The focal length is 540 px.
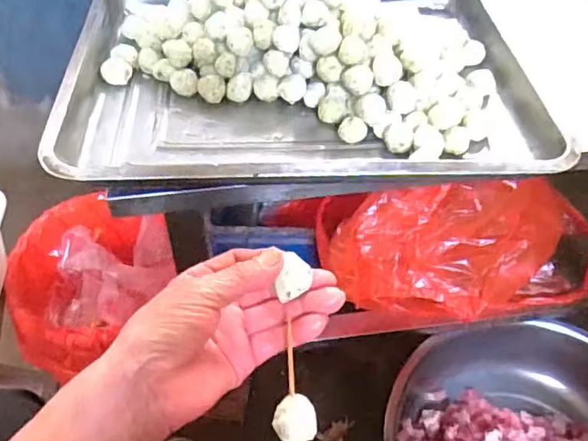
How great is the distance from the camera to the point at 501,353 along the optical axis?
86.5cm

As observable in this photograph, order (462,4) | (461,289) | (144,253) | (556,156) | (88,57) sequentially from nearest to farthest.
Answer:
(556,156) → (88,57) → (462,4) → (461,289) → (144,253)

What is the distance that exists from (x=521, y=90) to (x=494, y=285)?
299mm

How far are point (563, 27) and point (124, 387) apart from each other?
0.659 m

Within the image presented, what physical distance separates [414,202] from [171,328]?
0.387m

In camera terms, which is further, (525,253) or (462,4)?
(525,253)

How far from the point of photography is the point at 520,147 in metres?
0.485

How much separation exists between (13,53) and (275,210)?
0.726m

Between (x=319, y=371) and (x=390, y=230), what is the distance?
0.339 m

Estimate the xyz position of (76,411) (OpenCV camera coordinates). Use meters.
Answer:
(-0.115, 0.101, 0.281)

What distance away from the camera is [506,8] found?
70.8cm

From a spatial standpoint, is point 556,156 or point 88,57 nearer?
point 556,156

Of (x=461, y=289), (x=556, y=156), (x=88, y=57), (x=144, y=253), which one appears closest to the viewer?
(x=556, y=156)

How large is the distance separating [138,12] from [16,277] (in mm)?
378

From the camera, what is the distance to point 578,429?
2.700 feet

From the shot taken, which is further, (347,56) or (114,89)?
(114,89)

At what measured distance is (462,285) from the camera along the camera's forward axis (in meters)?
0.710

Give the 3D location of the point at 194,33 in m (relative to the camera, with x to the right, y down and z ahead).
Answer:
(-0.099, -0.184, 0.522)

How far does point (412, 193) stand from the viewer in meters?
0.615

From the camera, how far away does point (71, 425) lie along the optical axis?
278 millimetres

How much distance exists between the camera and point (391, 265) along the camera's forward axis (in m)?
0.691

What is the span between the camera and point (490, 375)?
87.7cm

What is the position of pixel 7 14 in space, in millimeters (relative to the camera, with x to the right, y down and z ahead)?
(-609, -436, 1112)
